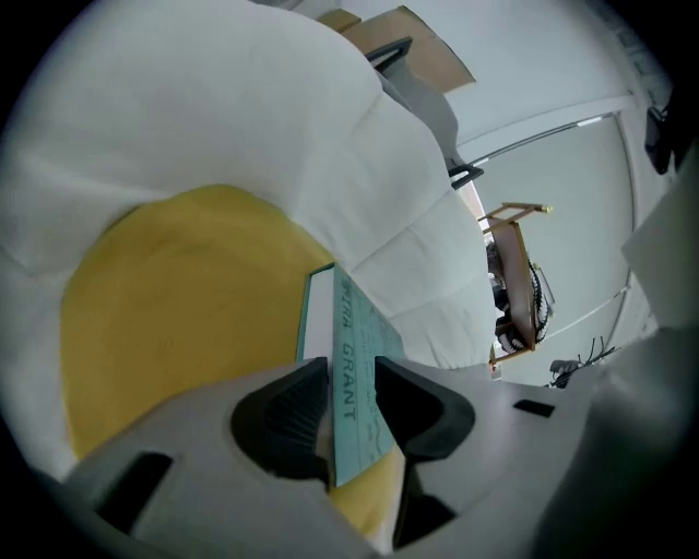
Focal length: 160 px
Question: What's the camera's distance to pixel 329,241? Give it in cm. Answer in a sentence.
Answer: The distance from the camera to pixel 329,241 is 25.2 cm.

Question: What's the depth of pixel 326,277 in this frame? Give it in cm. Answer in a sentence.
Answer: The distance between the lens and pixel 326,277 is 16.2 cm.

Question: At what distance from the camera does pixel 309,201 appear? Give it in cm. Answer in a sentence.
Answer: The depth of pixel 309,201 is 20.1 cm.

